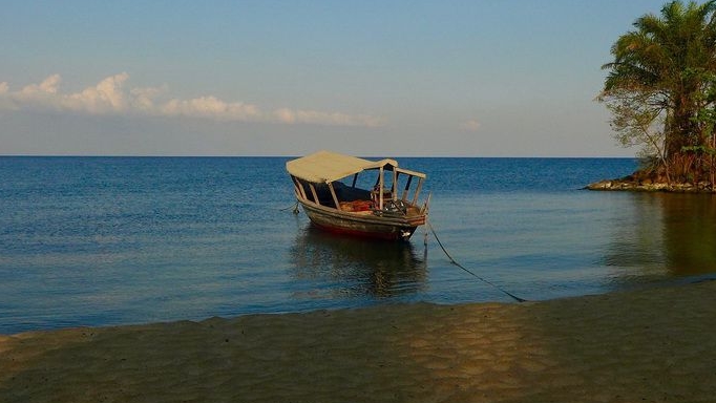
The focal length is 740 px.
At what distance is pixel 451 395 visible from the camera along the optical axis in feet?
22.6

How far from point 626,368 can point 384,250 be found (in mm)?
15836

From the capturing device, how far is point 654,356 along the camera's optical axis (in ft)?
26.3

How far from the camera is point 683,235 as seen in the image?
24.6 m

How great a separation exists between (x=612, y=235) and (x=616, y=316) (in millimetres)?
15848

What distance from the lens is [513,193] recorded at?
54948mm

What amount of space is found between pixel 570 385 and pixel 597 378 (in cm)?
40

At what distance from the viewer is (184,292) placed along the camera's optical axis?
53.4 ft

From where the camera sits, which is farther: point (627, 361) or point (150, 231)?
point (150, 231)

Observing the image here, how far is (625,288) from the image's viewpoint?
14.8 m

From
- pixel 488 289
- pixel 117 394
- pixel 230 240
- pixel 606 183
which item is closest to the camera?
pixel 117 394

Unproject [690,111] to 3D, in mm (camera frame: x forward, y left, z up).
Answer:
(47723, -21787, 5884)

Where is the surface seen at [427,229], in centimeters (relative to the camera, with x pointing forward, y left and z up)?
(2908, -276, -108)

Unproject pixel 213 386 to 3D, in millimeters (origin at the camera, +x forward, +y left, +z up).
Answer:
(7259, 1391, -1785)

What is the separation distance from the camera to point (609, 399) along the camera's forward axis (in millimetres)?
6612

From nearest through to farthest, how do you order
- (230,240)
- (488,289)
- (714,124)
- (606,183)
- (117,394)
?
1. (117,394)
2. (488,289)
3. (230,240)
4. (714,124)
5. (606,183)

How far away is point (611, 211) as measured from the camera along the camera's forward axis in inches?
1394

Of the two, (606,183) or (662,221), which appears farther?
(606,183)

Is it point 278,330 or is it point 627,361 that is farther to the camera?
point 278,330

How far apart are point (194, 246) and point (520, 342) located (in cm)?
1773

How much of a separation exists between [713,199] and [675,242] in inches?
804

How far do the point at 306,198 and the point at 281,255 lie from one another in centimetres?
603

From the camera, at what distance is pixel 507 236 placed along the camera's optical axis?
85.7ft
